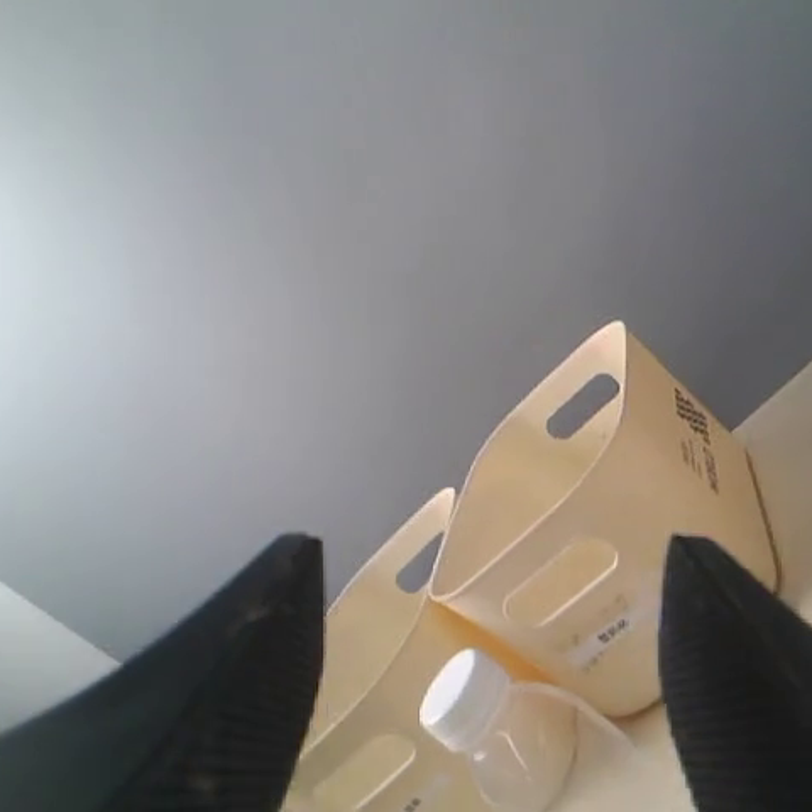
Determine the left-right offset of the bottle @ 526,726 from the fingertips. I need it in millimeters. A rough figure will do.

14 mm to the right to line up with the bottle @ 526,726.

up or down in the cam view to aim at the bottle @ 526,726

Head down to aim at the bottle @ 526,726.

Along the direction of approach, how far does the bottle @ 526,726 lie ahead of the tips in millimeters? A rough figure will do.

183 mm along the approach axis.

